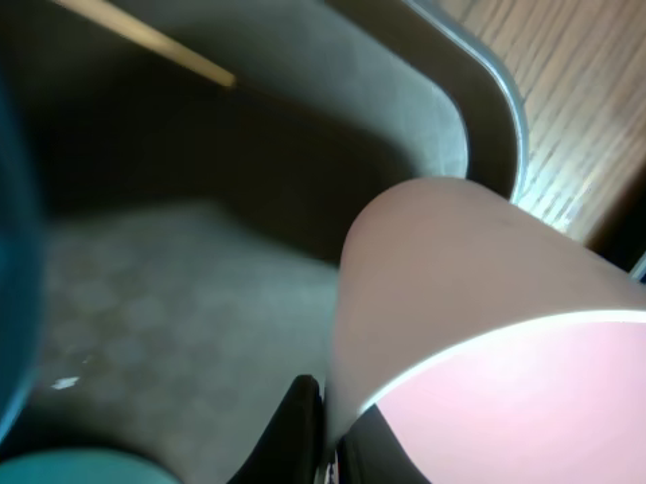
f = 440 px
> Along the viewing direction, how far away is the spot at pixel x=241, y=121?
137 mm
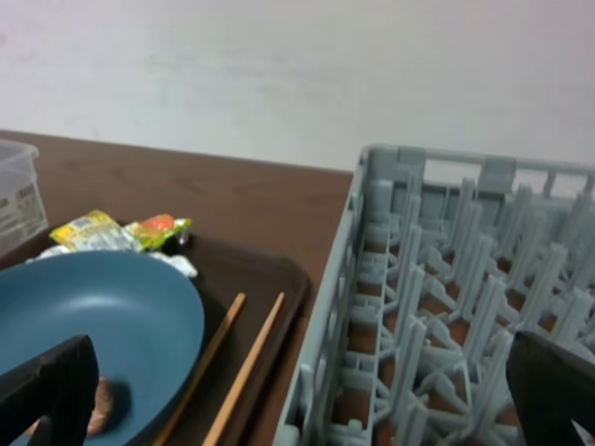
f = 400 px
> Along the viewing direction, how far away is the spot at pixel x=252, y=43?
574 mm
